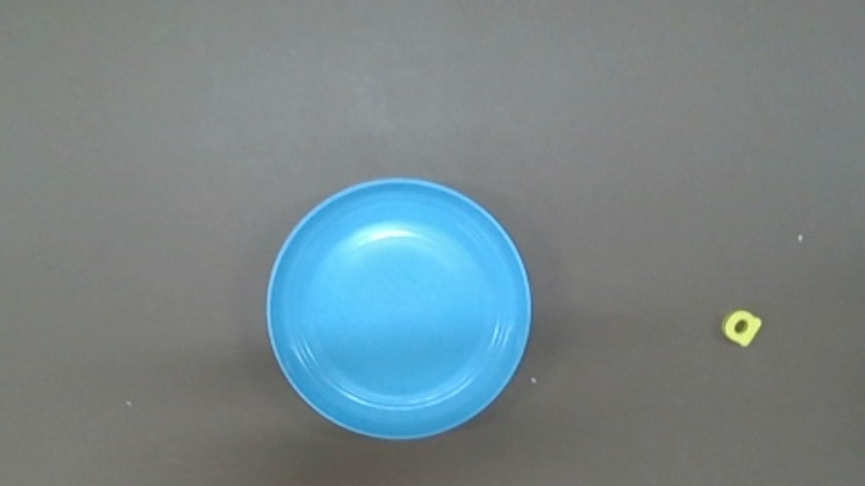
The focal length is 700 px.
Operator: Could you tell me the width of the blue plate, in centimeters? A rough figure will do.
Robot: 20 cm
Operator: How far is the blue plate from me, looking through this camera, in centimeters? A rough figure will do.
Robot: 55 cm
